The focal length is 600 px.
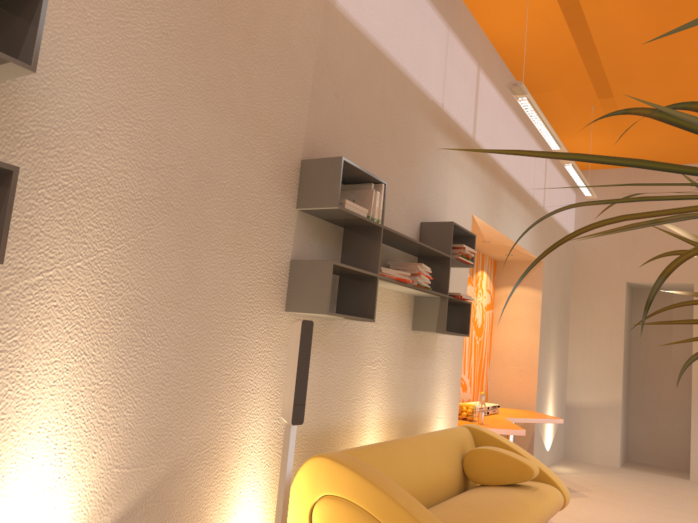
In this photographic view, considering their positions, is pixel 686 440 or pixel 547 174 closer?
pixel 547 174

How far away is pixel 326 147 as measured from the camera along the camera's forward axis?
10.9 feet

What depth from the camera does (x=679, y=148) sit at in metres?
7.97

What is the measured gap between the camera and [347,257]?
3.45 meters

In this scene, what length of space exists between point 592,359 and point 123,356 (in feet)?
26.0

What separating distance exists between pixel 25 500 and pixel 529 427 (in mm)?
6455

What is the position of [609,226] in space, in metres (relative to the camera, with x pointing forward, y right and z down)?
(8.93, 3.84, -0.52)

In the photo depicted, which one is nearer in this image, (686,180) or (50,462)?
(50,462)

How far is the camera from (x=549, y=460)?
7980mm

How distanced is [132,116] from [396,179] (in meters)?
2.15

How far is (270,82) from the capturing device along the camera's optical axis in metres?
2.91

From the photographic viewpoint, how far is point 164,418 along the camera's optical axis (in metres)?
2.38

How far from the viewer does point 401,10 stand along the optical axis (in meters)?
4.09

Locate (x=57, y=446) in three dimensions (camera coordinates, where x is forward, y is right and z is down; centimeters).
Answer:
(199, -96, 61)

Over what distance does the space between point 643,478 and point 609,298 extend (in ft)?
8.09

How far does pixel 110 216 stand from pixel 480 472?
2.94 meters

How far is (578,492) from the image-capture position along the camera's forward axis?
6570mm

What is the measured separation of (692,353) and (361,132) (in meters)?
6.69

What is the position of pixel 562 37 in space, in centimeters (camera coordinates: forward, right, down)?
(549, 194, -204)

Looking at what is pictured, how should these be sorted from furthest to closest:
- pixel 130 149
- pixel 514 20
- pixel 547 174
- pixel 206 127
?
pixel 547 174 → pixel 514 20 → pixel 206 127 → pixel 130 149

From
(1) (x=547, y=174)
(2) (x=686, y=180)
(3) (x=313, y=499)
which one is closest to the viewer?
(3) (x=313, y=499)

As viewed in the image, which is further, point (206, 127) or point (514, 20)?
point (514, 20)

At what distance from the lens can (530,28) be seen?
540 cm
